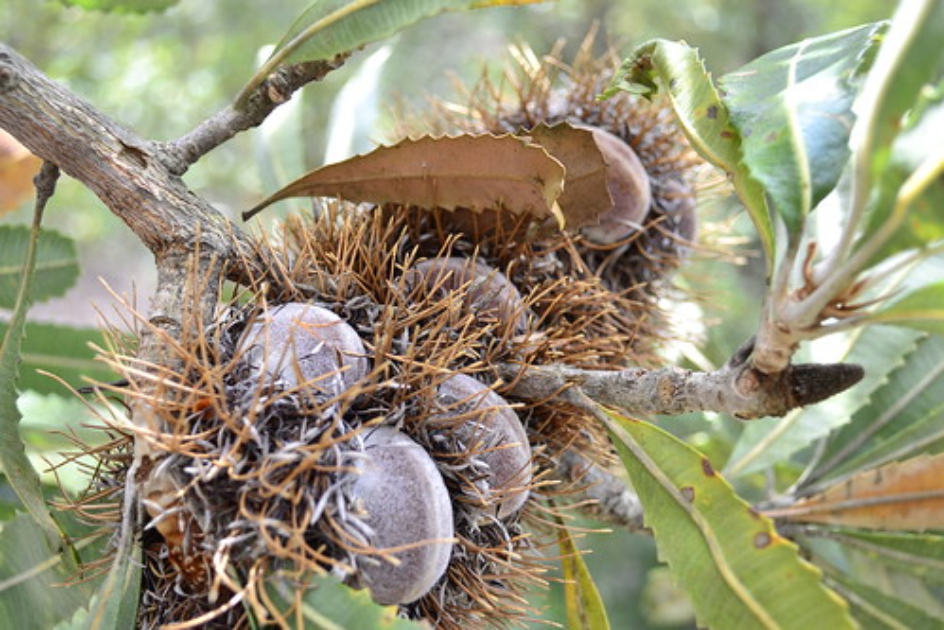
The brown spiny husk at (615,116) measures 3.0 inches across.
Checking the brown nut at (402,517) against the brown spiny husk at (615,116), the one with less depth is the brown nut.
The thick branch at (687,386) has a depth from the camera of 11.8 inches.
